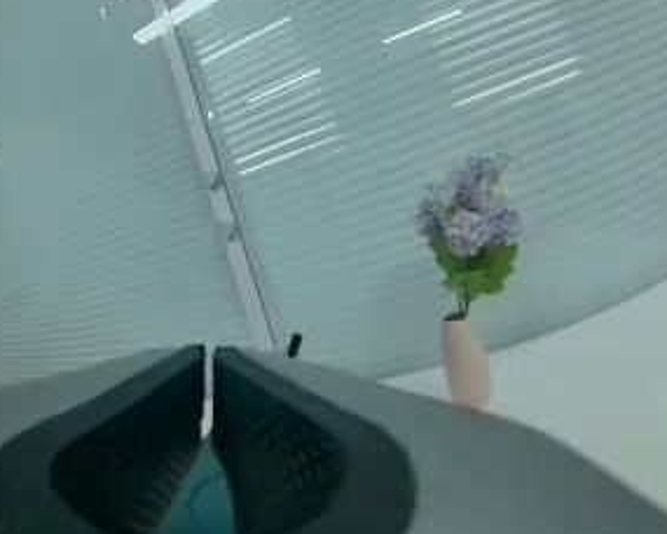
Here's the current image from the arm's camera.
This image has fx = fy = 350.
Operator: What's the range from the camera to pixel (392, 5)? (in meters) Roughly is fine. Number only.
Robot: 0.51
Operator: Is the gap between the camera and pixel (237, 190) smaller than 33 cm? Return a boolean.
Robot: False
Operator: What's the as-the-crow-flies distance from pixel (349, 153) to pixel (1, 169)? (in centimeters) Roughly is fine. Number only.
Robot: 96
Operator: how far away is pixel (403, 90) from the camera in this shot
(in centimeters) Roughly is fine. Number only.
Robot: 55
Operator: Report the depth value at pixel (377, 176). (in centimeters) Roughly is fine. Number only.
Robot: 58
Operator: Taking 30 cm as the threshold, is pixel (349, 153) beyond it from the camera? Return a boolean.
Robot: True
